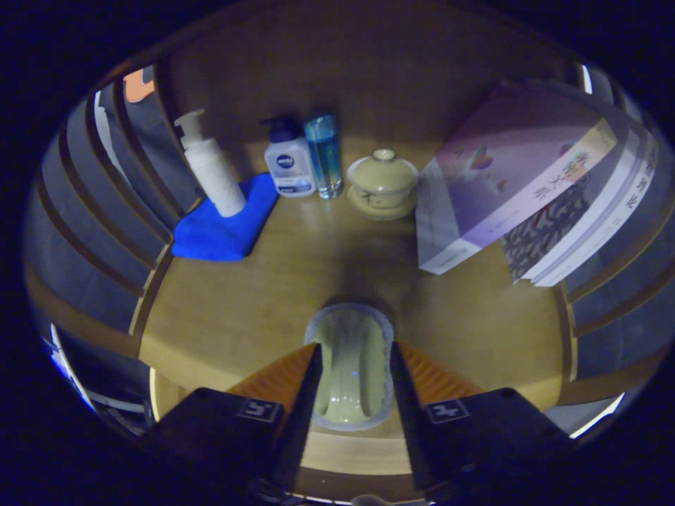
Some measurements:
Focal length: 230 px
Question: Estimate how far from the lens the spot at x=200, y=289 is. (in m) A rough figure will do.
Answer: 0.23 metres from the camera.

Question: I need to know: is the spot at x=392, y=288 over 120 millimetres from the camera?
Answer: Yes.

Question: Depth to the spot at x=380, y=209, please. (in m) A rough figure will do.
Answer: I'd say 0.25 metres.

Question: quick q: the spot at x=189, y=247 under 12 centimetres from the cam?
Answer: No.

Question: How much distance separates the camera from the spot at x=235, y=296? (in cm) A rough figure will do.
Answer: 23 centimetres from the camera.

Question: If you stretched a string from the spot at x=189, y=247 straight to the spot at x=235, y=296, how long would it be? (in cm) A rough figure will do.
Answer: approx 12 centimetres

